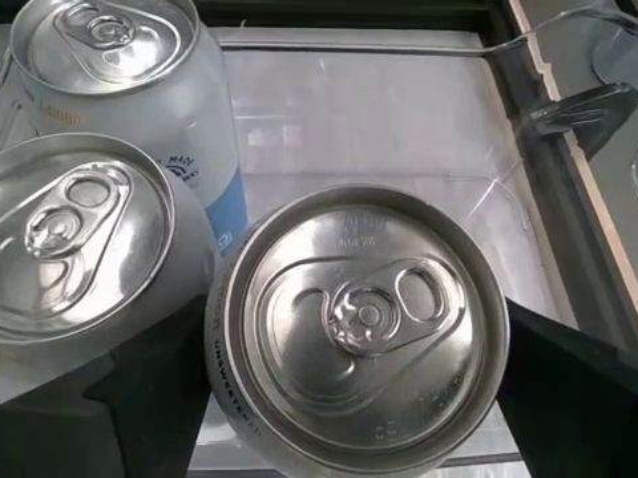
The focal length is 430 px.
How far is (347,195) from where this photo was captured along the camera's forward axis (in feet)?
0.30

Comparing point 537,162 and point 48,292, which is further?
point 537,162

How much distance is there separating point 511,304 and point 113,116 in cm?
11.6

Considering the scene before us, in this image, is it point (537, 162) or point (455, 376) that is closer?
point (455, 376)

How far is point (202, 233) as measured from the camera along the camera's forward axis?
0.355 feet

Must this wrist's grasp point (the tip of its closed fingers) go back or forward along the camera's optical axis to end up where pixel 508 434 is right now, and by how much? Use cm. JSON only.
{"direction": "forward", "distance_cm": 10.0}

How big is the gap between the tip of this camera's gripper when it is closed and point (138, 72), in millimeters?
91

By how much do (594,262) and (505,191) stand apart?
2.52 inches

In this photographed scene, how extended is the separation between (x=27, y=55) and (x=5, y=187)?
0.166 ft

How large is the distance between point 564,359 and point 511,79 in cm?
29.6

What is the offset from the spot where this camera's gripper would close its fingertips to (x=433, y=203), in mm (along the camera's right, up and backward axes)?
(62, 40, -156)

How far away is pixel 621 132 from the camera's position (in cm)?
28.5

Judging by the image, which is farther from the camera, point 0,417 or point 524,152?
point 524,152

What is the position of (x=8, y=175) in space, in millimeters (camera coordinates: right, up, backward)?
(-75, 15, -102)

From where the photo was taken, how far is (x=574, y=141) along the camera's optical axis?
27.7 cm

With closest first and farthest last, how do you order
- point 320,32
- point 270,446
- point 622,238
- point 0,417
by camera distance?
point 0,417, point 270,446, point 622,238, point 320,32

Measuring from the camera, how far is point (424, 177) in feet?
0.90

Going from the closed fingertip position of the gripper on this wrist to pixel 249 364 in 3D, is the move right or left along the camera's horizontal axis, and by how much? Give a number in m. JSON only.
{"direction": "left", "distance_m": 0.021}

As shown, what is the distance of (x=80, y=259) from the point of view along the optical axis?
0.306 ft

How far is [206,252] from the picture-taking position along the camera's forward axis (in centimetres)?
10.9

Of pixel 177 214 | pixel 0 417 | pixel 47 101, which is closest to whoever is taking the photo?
pixel 0 417

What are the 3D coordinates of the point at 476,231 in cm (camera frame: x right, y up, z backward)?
(9.4, 0.4, -25.8)

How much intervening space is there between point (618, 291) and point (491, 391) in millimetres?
205

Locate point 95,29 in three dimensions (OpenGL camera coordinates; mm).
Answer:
(-67, 63, -127)

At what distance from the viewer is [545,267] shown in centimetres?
25.1

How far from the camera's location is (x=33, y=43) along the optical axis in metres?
0.13
